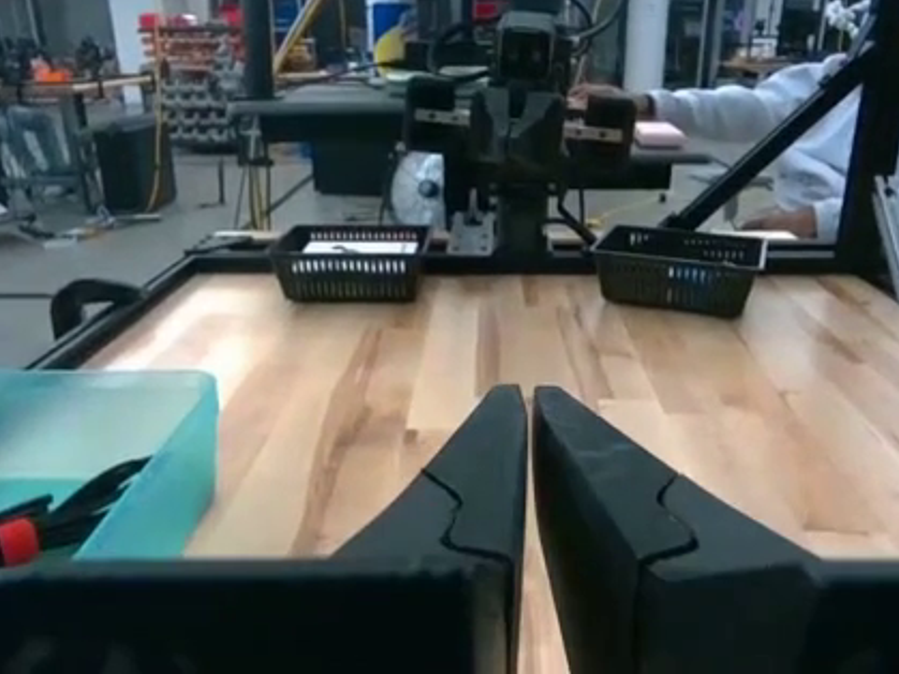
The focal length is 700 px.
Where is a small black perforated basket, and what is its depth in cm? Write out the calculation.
Pixel: (666, 269)
Endpoints: (598, 263), (754, 279)
Apparent span = sqrt((754 - 598)^2 + (279 - 263)^2) = 157 px
True span ≈ 10.6 cm
Depth = focal length * true span / apparent span = 700 * 10.6 / 157 = 47.3 cm
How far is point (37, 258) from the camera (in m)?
2.59
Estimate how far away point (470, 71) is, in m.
0.55
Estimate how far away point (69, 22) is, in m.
3.39
